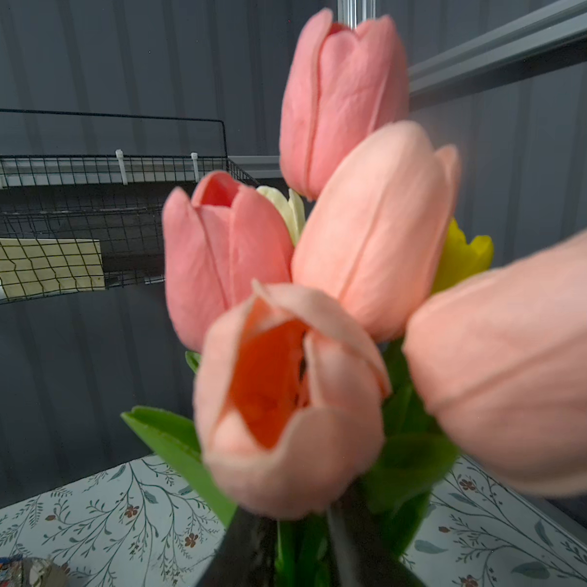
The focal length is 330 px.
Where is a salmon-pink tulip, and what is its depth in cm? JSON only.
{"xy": [347, 82], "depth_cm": 7.7}
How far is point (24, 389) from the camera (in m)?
0.430
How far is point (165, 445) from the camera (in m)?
0.092
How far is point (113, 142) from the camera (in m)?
0.420
